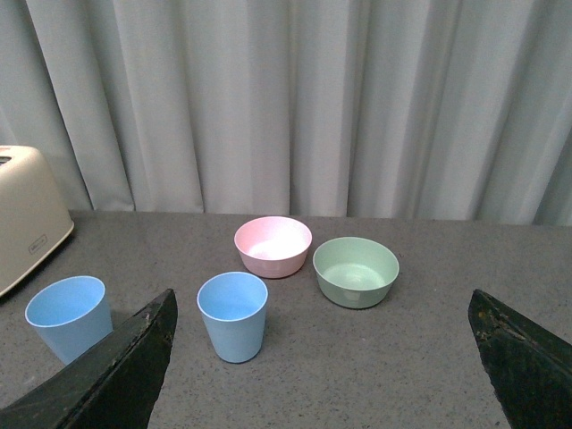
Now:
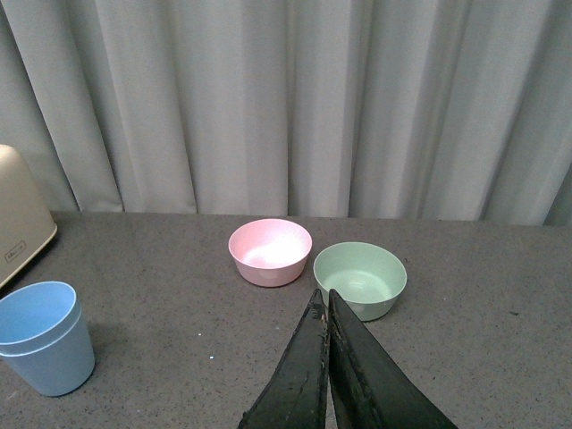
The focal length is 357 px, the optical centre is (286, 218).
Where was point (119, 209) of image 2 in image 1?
[130, 208]
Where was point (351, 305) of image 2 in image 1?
[347, 293]
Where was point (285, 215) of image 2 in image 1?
[287, 215]
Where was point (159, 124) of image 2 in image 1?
[170, 128]
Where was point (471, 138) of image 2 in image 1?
[461, 142]
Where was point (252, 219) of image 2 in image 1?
[256, 217]
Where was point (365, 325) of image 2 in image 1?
[361, 312]
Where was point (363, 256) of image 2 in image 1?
[359, 250]
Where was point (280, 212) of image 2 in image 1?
[282, 211]
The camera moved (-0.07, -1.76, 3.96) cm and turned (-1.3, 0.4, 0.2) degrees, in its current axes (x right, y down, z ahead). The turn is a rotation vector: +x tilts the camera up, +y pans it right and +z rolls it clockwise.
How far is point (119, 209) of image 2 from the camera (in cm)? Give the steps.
In image 1: (130, 208)
Lens distortion: small
With the camera's turn undone = (130, 208) rotated by (1.3, -0.4, -0.2) degrees = (127, 200)
Disparity in y = 200 - 209 = -9 px, too small to triangulate
Estimated depth ≈ 68.2 cm
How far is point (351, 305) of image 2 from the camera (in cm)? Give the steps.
In image 1: (347, 293)
Lens distortion: small
With the camera's turn undone = (347, 293) rotated by (1.3, -0.4, -0.2) degrees = (344, 284)
Disparity in y = 284 - 305 = -21 px
Pixels from centre = 284 - 218 = 66 px
Depth = (focal length * move down - pixels from centre * move ahead) / disparity = (357 * (-1.76) - 66 * 3.96) / (-21) = (-628.32 - 261.36) / (-21) = -889.68 / (-21) = 42.4 cm
